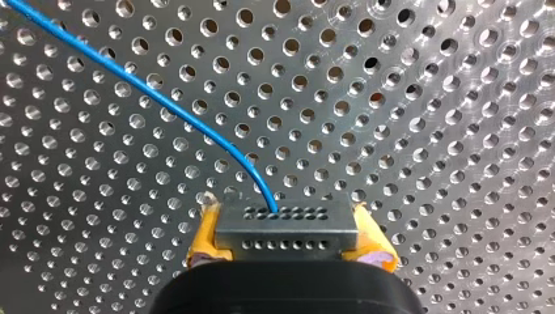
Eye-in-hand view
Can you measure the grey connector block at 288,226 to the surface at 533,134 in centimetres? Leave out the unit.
19.2
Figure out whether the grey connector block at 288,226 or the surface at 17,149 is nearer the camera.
grey connector block at 288,226
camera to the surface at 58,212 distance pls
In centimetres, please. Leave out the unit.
27.4
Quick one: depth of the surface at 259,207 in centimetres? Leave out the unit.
11.8
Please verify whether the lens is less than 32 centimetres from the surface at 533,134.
Yep
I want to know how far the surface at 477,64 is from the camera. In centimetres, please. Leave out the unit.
21.3
